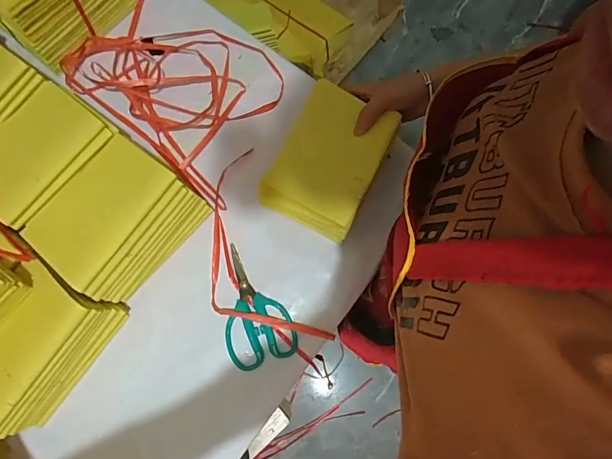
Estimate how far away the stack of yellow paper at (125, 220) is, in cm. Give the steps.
Edge pixels: (63, 278), (170, 171)
True size parallel to the image plane ~ 18.1 cm
Size in the image = sqrt((170 - 63)**2 + (278 - 171)**2) = 151 px
Focal length ~ 420 px
Distance = focal length * true size / size in the image = 420 * 18.1 / 151 = 50.3 cm
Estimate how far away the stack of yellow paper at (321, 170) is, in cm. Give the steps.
Edge pixels: (356, 98), (296, 221)
True size parallel to the image plane ~ 16.4 cm
Size in the image = sqrt((356 - 296)**2 + (221 - 98)**2) = 137 px
Distance = focal length * true size / size in the image = 420 * 16.4 / 137 = 50.3 cm
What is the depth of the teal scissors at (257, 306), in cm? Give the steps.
Edge pixels: (232, 243), (273, 356)
True size parallel to the image plane ~ 15.1 cm
Size in the image = sqrt((273 - 232)**2 + (356 - 243)**2) = 120 px
Distance = focal length * true size / size in the image = 420 * 15.1 / 120 = 52.9 cm
